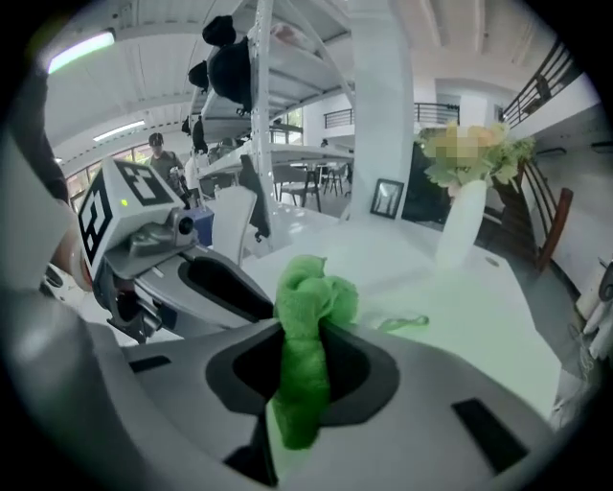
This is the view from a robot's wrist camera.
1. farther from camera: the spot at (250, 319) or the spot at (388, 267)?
That would be the spot at (388, 267).
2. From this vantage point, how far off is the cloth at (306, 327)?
That's 8.3 centimetres.
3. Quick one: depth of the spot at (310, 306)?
Its depth is about 8.8 centimetres.
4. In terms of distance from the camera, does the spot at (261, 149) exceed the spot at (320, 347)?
Yes
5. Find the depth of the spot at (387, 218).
Approximately 55.4 centimetres.
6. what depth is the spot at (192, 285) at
About 8.7 centimetres.
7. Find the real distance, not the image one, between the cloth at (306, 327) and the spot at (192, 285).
It comes to 8.6 centimetres.
